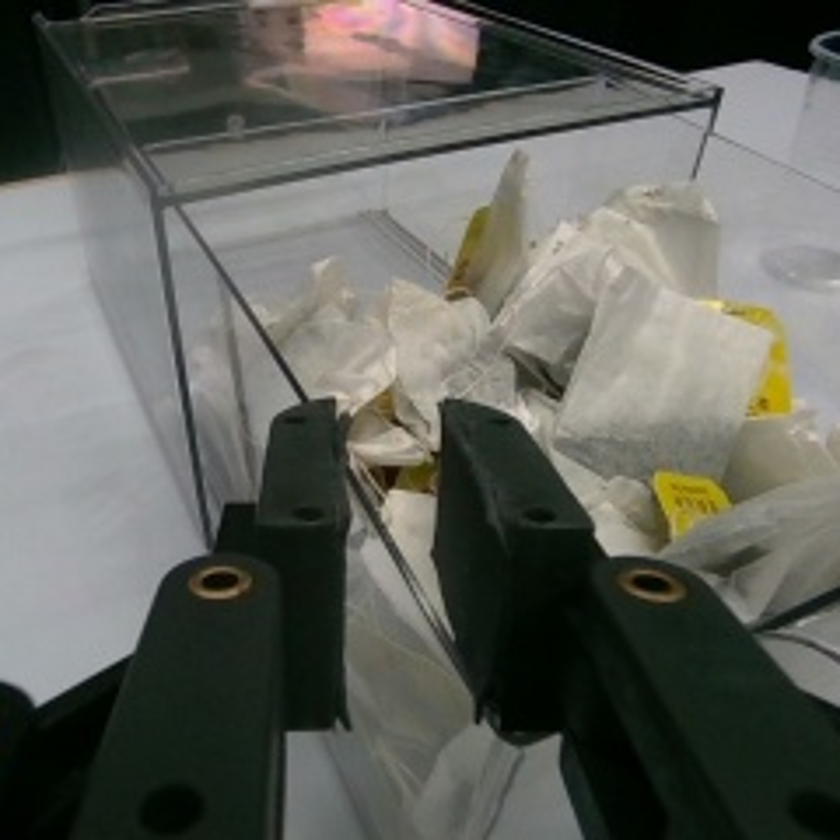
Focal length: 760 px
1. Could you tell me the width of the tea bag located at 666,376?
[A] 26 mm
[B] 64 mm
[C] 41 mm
C
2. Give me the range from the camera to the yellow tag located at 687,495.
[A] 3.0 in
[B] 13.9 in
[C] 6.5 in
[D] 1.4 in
C
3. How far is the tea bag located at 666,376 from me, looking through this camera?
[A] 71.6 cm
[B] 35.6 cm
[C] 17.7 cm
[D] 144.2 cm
C
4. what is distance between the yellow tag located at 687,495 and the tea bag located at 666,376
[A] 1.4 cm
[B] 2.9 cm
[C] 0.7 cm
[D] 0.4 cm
B
